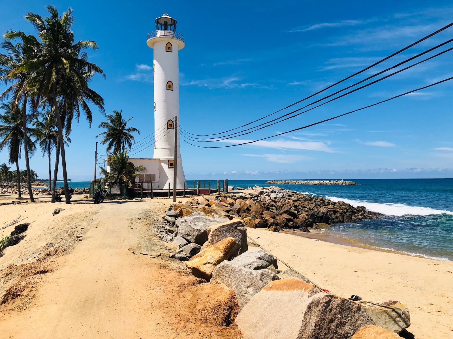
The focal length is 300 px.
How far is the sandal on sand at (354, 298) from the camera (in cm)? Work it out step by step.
Endpoints: (348, 298), (362, 299)
Physical size ~ 29.6 cm
Size in the image = sqrt((362 - 348)**2 + (299 - 298)**2) = 14 px
Distance = focal length * physical size / size in the image = 300 * 29.6 / 14 = 634.3 cm
